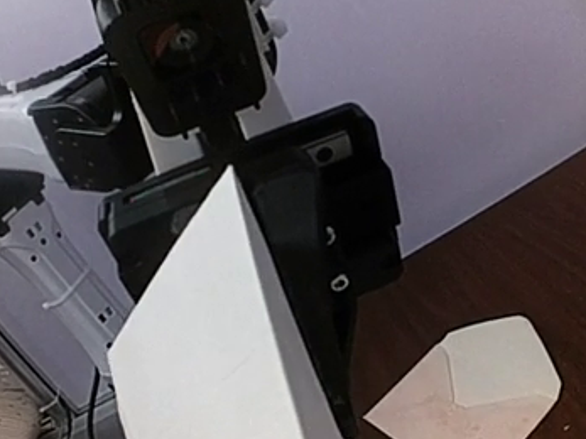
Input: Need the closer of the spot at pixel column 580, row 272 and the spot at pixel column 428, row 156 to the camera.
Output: the spot at pixel column 580, row 272
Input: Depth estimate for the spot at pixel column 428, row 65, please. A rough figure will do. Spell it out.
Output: seventy-two centimetres
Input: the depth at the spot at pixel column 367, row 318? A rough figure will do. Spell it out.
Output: sixty-eight centimetres
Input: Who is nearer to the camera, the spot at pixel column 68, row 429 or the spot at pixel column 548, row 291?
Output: the spot at pixel column 548, row 291
